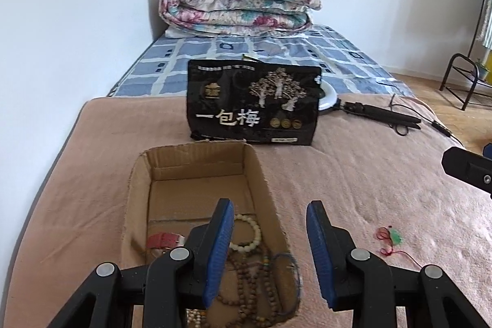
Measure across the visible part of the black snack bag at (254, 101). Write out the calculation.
Actual size ≈ 23.0 cm
Edges: (187, 98), (318, 104)
Size in pixels = √((318 - 187)² + (104 - 98)²) = 131 px
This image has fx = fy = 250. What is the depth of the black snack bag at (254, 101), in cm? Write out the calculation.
Depth = focal length · actual size / size in pixels = 250 · 23.0 / 131 = 43.9 cm
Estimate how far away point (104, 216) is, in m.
0.30
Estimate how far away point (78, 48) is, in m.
0.44
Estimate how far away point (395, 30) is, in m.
1.63
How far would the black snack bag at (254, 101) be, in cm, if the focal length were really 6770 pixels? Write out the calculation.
Depth = focal length · actual size / size in pixels = 6770 · 23.0 / 131 = 1188.6 cm
